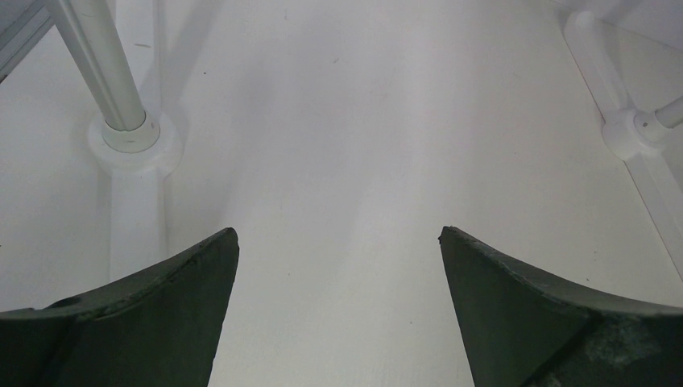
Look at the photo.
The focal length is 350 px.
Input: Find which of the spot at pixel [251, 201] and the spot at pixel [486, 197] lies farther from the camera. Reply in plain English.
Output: For the spot at pixel [251, 201] versus the spot at pixel [486, 197], the deeper object is the spot at pixel [486, 197].
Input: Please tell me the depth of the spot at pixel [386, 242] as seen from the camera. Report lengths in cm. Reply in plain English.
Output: The distance from the camera to the spot at pixel [386, 242] comes out to 28.6 centimeters.
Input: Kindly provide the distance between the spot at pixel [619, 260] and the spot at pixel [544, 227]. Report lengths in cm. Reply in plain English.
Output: As the crow flies, the spot at pixel [619, 260] to the spot at pixel [544, 227] is 8.3 centimeters.
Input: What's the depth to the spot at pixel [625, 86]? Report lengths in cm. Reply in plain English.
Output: From where the picture was taken, the spot at pixel [625, 86] is about 45.0 centimeters away.
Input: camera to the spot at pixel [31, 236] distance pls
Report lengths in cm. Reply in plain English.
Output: Seen from the camera, the spot at pixel [31, 236] lies at a depth of 22.9 centimeters.
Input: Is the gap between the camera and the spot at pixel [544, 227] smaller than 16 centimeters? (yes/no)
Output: No.
